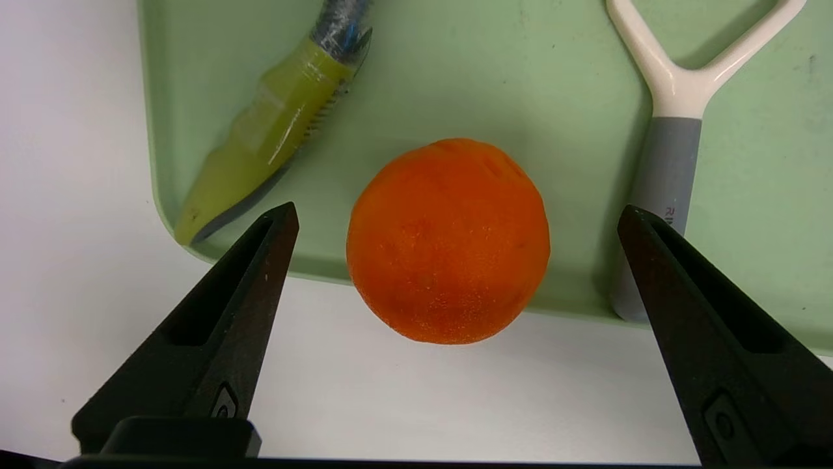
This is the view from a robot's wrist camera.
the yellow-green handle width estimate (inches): 1
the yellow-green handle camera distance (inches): 7
